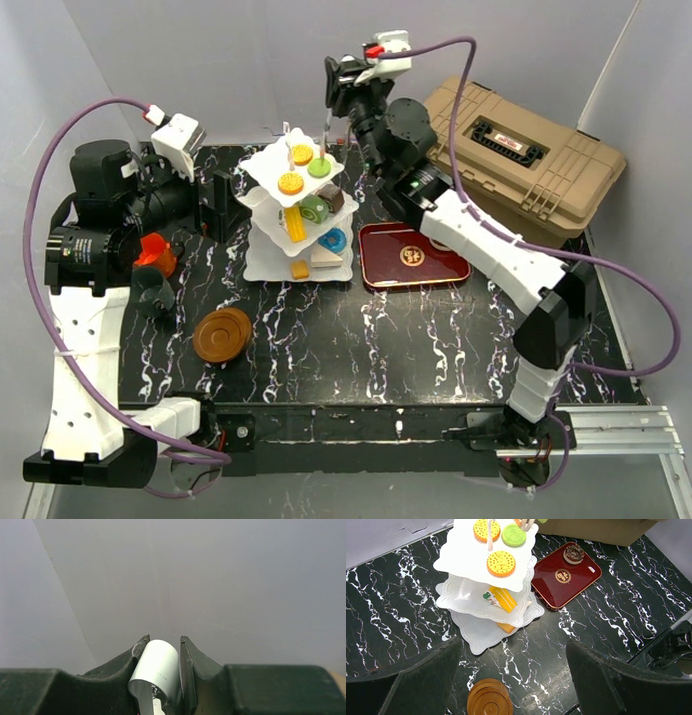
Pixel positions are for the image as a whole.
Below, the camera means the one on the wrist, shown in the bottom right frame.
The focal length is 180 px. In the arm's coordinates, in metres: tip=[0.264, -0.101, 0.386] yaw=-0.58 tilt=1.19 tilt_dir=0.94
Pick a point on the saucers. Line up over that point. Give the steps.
Saucers: at (489, 700)
Going straight down, the gripper lands at: (498, 664)
Error right in the image ≈ -0.019 m
Error up in the image ≈ -0.090 m
Image right, in the arm's axes = (cos(yaw), sin(yaw)) = (cos(-0.58), sin(-0.58)) = (0.836, -0.548)
Image up, in the arm's axes = (-sin(yaw), cos(yaw)) = (0.548, 0.836)
Move = error right · image right + error up · image up = -0.019 · (0.836, -0.548) + (-0.090) · (0.548, 0.836) = (-0.065, -0.065) m
Target = tip + move = (0.264, -0.101) + (-0.065, -0.065) = (0.199, -0.166) m
Length of the move = √((-0.065)² + (-0.065)²) = 0.092 m
Lined up to begin with (within 0.02 m)? 0.092 ≥ 0.02, so no
